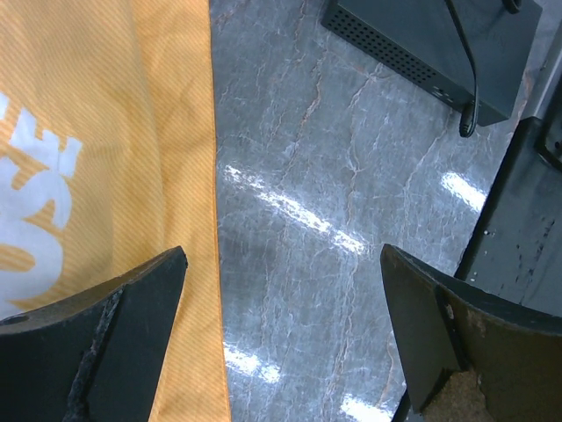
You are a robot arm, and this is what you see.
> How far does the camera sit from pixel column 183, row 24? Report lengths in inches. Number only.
8.1
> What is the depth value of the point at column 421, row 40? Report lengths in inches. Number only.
9.3
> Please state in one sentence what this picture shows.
The picture shows a robot gripper above a grey marbled surface on which there are a yellow-orange cloth and a dark box with a perforated side.
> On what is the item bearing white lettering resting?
On the grey marbled surface
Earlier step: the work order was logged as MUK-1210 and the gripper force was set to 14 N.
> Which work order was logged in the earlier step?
The work order logged was MUK-1210.
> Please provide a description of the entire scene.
A grey, marble-patterned surface with bright reflections is viewed from above, with two dark gripper fingers at the lower left and lower right. A yellow-orange cloth with white lettering lies along the left side. At the upper right are a dark box with small perforations and a black cable, while another dark object is partly visible along the right edge.
